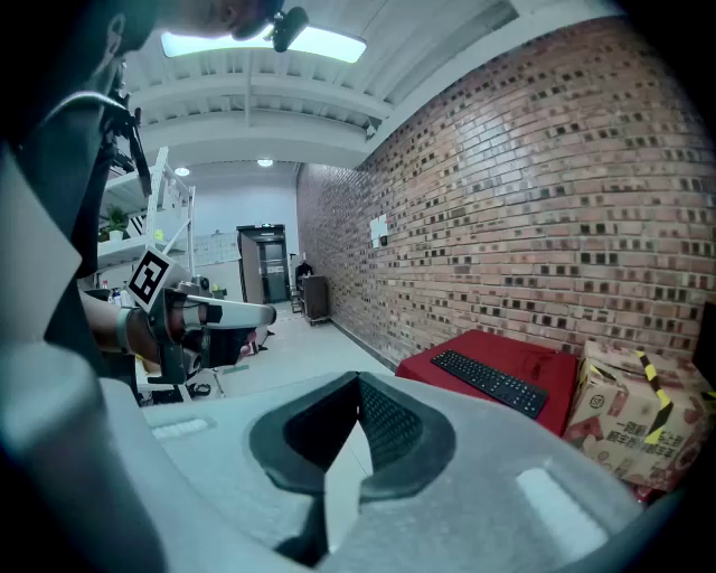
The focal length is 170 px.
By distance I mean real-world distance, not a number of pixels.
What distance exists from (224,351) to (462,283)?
3.833 ft

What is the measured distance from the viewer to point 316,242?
3968mm

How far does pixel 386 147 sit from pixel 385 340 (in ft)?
6.72

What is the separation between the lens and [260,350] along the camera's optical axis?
7.601ft

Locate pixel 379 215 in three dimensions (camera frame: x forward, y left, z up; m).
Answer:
(1.663, -0.214, 0.768)

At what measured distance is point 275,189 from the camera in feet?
16.94

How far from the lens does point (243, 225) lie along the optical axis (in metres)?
4.86

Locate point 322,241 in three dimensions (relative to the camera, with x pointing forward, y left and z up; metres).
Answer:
(3.514, 0.780, 1.040)

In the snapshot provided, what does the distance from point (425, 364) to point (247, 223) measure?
642.7 centimetres

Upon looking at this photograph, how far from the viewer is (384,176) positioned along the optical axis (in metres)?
1.50

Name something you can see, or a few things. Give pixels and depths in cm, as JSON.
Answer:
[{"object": "keyboard", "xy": [489, 382], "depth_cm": 43.0}]

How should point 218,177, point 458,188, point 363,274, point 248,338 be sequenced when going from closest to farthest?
point 248,338 < point 458,188 < point 363,274 < point 218,177

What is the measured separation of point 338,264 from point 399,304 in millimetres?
1584

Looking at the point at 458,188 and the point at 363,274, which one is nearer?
the point at 458,188

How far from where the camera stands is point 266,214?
5174 millimetres

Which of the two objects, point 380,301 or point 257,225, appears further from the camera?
point 257,225

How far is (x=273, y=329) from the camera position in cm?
327.1

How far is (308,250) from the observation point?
488.9 centimetres
